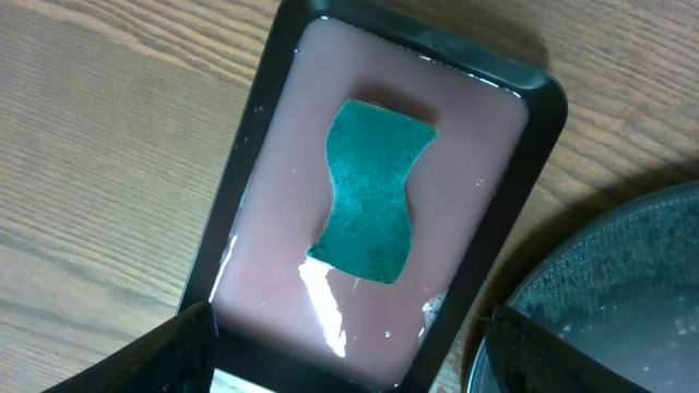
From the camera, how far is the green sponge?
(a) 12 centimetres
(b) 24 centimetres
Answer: (b) 24 centimetres
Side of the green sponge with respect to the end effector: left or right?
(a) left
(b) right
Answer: (b) right
